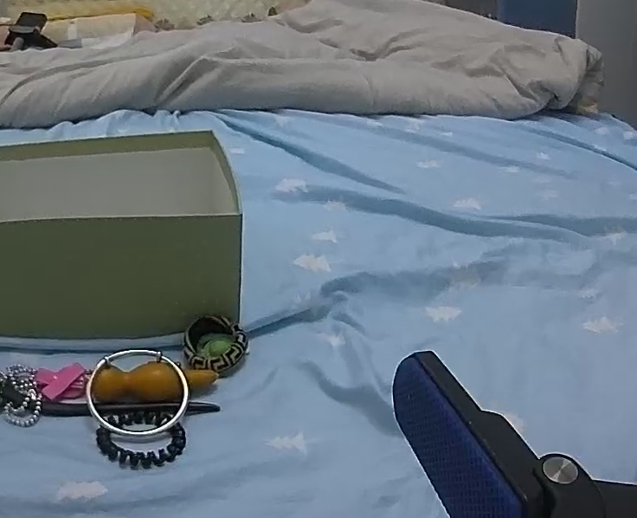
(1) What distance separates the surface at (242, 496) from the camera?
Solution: 28.7 centimeters
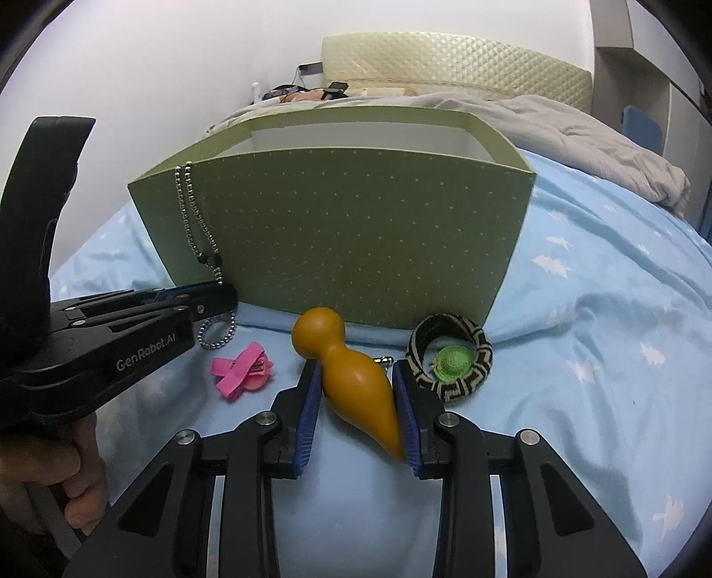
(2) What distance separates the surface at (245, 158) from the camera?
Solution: 11.3 centimeters
